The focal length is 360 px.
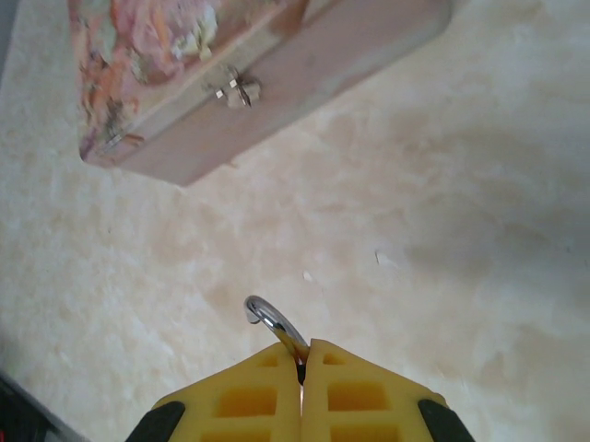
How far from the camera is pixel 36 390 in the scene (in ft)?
1.278

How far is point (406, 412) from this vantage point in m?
0.060

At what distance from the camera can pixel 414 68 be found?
22.0 cm

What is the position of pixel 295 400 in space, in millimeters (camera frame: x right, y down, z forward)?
(0, 31, 64)

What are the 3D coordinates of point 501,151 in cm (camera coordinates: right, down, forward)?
(10.8, -3.9, 18.9)

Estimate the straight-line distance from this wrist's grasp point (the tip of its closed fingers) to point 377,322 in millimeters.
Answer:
127

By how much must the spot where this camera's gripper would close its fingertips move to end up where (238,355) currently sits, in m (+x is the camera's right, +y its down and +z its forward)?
(-0.041, 0.058, 0.164)

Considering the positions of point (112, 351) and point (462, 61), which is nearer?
point (462, 61)

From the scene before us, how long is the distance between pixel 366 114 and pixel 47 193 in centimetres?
41.0

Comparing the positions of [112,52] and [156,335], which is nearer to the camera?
[112,52]

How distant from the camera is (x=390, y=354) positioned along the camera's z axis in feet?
0.668

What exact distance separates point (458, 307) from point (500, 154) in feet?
0.273

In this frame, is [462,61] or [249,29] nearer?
[249,29]

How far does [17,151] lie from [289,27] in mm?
512

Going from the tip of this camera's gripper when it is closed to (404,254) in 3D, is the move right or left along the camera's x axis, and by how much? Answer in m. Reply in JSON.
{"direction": "right", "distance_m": 0.062}

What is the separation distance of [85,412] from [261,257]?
0.247 metres

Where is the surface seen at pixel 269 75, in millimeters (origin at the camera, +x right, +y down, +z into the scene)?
(-14, -84, 203)

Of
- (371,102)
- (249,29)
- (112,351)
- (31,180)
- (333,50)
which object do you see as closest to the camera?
(249,29)

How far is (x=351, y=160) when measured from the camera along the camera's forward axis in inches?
9.17

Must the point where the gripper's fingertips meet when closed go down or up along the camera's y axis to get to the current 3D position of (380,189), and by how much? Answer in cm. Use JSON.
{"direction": "up", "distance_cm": 5.7}

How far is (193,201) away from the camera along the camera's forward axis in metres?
0.304

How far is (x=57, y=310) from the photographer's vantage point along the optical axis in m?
0.391

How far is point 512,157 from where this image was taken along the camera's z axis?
18.6cm

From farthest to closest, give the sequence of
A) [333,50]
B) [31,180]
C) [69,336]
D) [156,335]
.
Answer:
[31,180] > [69,336] > [156,335] > [333,50]

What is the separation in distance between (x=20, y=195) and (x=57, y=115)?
121 mm

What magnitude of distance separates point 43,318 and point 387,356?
1.283ft

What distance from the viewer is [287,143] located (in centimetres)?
26.2
